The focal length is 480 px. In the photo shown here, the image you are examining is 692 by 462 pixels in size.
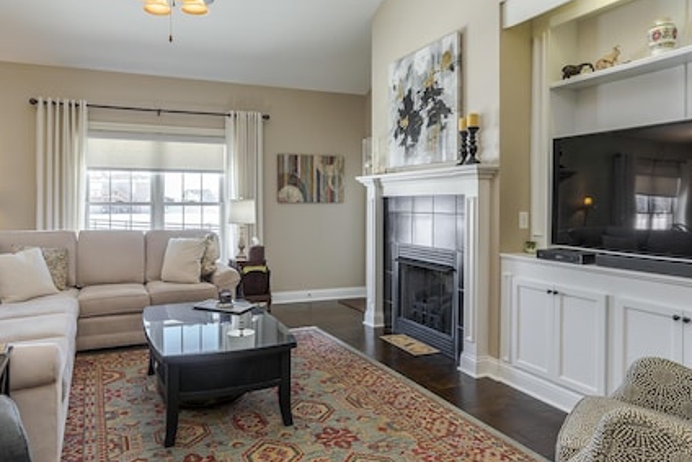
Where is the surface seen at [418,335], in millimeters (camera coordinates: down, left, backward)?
(922, -624, -4410)

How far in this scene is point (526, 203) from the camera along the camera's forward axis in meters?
3.66

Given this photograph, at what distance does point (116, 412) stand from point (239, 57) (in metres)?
4.07

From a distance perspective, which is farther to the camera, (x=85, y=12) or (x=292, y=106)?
(x=292, y=106)

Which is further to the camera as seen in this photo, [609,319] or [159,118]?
[159,118]

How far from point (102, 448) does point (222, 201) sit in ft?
12.5

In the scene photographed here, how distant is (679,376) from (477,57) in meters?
2.54

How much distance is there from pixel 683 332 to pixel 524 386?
1101 mm

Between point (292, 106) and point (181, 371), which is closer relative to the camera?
point (181, 371)

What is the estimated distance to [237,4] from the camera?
4.64 meters

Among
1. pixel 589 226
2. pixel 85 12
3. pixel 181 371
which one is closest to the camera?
pixel 181 371

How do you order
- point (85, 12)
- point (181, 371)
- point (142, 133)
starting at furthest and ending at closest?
1. point (142, 133)
2. point (85, 12)
3. point (181, 371)

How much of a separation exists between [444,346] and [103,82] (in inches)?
179

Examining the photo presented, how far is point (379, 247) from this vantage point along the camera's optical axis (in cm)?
492

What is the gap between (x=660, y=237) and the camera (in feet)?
9.43

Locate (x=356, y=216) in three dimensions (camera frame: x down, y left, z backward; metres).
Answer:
(-0.21, -0.12, -6.57)

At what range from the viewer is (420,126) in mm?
4241

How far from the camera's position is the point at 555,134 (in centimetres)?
355

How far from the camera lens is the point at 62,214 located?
496 cm

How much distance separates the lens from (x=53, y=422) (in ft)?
6.72

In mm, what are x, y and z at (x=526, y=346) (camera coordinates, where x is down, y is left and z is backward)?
(776, -1197, -3425)

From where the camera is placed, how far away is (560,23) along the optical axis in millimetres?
3446

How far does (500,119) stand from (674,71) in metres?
0.99
